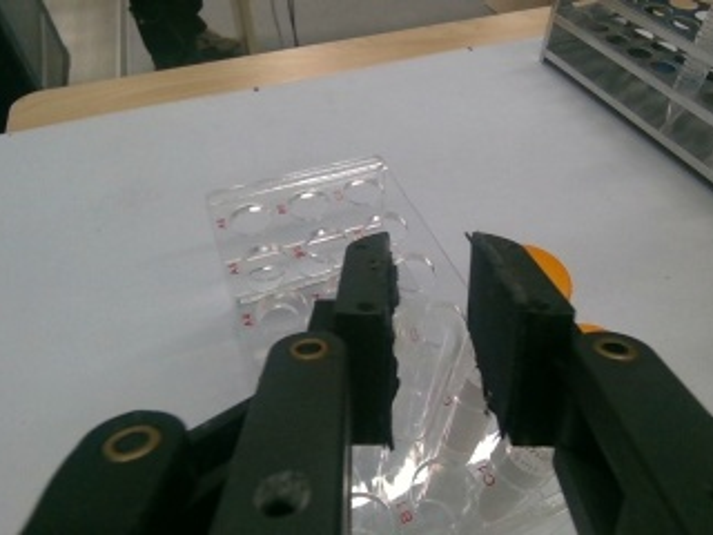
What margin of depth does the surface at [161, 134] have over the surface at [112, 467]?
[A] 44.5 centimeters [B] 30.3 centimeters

[B]

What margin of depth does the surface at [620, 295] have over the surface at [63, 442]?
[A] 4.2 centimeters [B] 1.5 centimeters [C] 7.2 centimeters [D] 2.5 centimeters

[A]

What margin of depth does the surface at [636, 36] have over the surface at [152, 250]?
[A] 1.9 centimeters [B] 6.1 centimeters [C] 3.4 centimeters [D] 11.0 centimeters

[B]

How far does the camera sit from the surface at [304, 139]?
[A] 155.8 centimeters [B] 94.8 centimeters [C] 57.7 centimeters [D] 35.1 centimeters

[D]

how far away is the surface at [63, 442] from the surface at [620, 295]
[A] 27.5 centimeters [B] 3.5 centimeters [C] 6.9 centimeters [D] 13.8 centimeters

[A]

